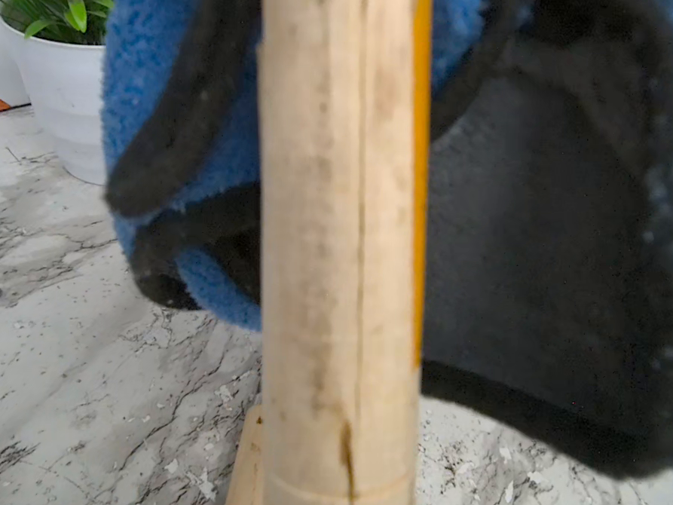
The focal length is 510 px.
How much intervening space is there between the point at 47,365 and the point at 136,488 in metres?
0.092

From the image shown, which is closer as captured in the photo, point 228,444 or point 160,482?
point 160,482

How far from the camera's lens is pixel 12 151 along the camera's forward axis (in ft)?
1.396

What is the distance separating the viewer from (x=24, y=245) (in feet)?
1.152

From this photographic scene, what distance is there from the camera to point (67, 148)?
0.384 m

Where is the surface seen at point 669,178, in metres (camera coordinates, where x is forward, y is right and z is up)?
(0.066, 0.042, 0.009)

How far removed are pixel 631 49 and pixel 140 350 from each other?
297 millimetres

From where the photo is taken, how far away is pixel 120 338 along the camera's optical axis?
308 millimetres

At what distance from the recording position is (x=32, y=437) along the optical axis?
0.256 m

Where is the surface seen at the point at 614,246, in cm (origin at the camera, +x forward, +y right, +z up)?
(7.3, 3.9, 0.1)

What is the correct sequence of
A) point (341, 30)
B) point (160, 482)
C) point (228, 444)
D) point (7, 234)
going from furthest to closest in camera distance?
point (7, 234)
point (228, 444)
point (160, 482)
point (341, 30)

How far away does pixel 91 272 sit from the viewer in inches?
13.50

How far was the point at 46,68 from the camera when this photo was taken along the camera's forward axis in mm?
331

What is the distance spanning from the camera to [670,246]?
6.7 cm

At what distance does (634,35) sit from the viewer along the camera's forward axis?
0.064 meters

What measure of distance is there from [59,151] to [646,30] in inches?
16.59

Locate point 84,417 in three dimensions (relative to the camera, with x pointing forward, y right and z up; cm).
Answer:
(26.9, -13.7, -8.4)

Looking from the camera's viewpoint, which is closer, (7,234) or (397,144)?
(397,144)

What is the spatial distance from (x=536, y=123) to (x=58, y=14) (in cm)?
35.4

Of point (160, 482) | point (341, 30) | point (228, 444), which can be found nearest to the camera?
point (341, 30)

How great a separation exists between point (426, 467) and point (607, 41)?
0.842 ft

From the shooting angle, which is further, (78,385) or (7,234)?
(7,234)
